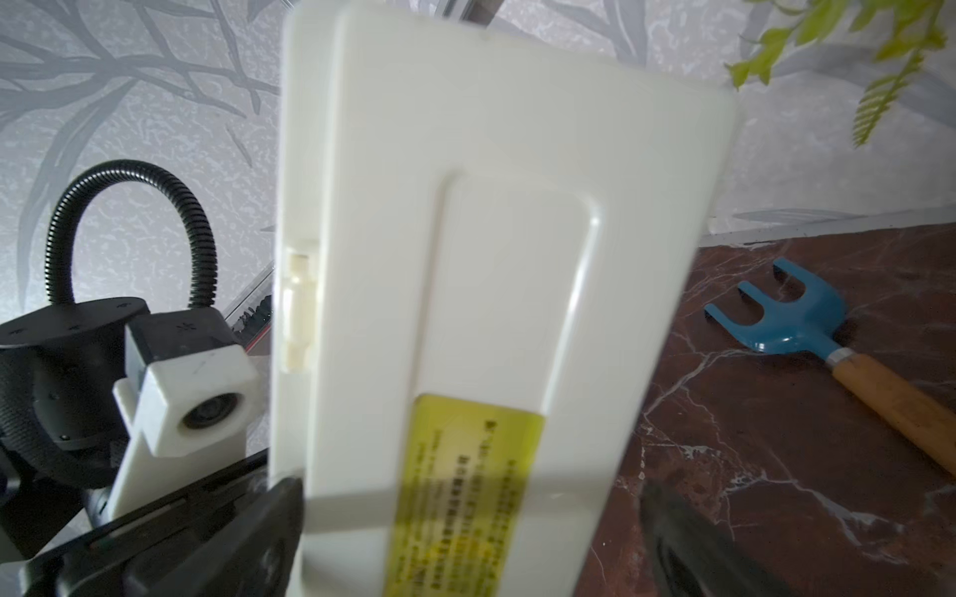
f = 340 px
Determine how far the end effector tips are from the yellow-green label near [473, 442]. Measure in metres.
0.025
